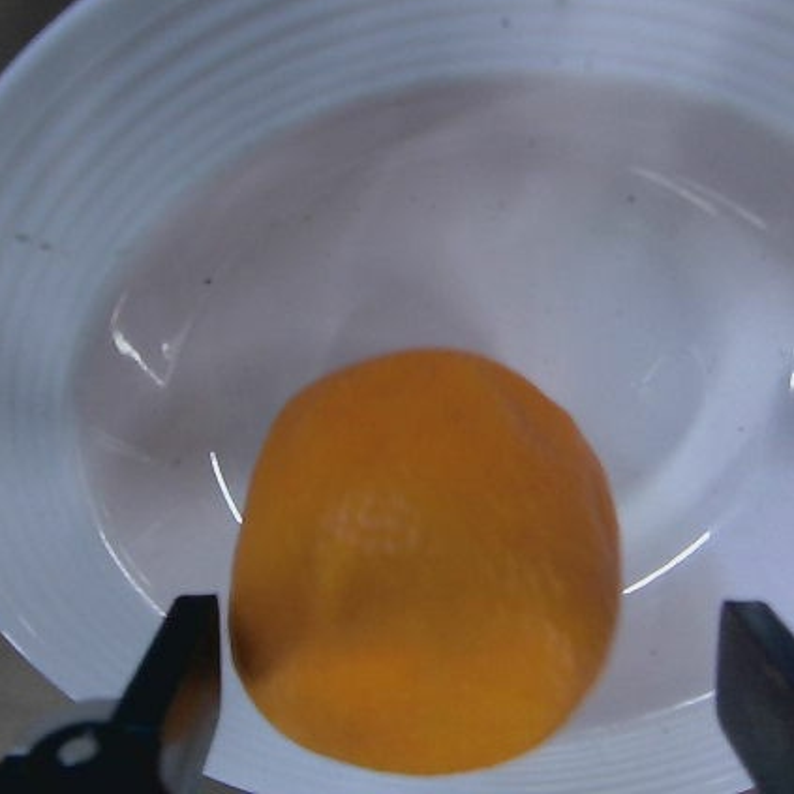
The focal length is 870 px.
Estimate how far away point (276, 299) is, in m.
0.18
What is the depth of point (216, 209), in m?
0.16
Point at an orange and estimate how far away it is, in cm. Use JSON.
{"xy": [423, 601], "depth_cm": 13.8}
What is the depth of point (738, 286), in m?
0.17
